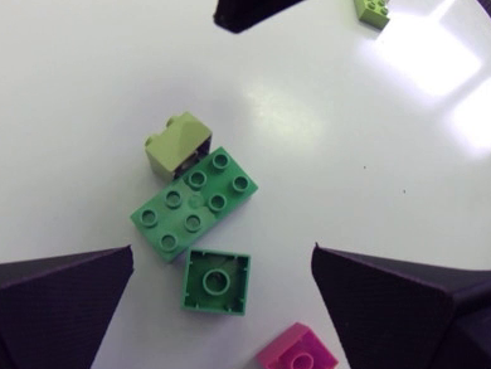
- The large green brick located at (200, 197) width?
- That'd be about 3.0 centimeters.
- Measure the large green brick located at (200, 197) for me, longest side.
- Looks like 6.2 centimeters.
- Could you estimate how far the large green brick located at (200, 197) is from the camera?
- Somewhere near 14.8 centimeters.
